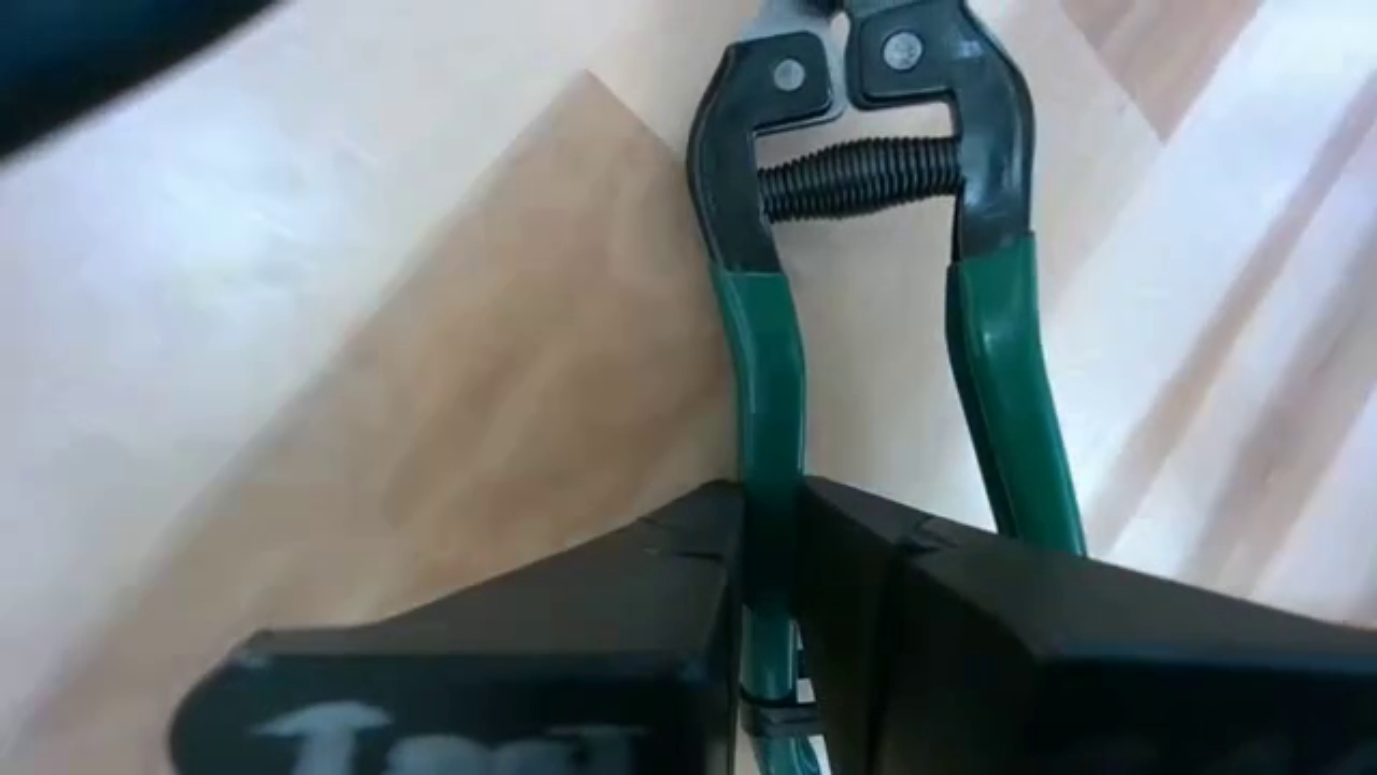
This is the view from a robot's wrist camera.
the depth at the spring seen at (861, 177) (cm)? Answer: Somewhere near 9.3 cm.
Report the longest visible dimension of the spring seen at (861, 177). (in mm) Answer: I'd guess 27 mm.
